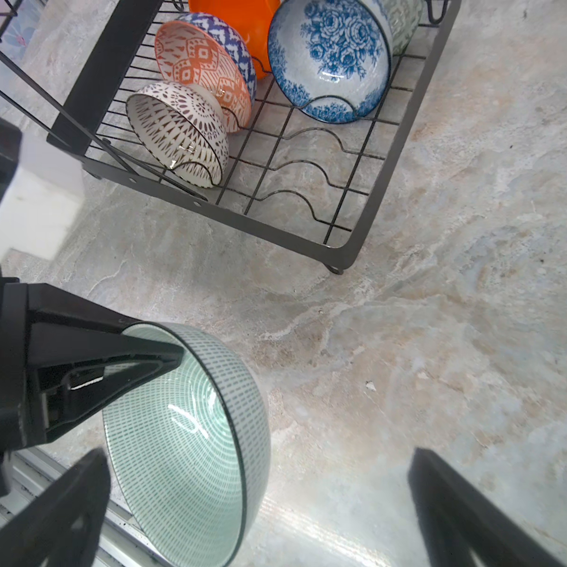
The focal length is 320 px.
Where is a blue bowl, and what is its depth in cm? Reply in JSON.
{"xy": [330, 38], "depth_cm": 31.5}
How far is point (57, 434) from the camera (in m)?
0.166
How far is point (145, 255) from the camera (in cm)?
39.6
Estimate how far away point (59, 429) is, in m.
0.166
